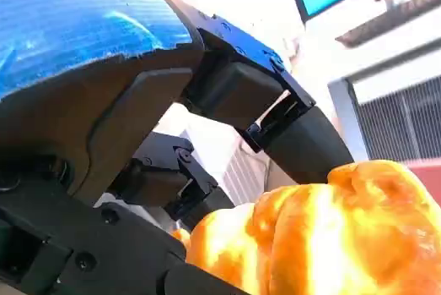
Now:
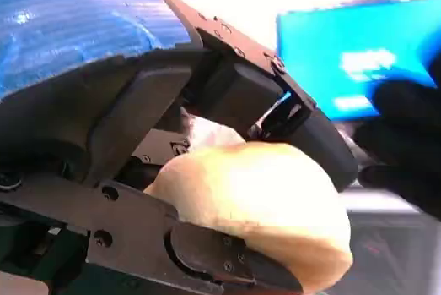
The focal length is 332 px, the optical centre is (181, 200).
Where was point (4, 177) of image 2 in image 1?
on the gripper
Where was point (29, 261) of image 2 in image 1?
on the gripper
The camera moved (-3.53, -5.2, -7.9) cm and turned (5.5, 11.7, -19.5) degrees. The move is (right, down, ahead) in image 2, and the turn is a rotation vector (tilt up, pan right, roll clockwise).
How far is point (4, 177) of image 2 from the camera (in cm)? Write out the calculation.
Match in image 1: it moves with the camera, so can't triangulate
Estimated depth ~ 6.1 cm
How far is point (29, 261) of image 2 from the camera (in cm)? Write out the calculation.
Match in image 1: it moves with the camera, so can't triangulate
Estimated depth ~ 7.2 cm
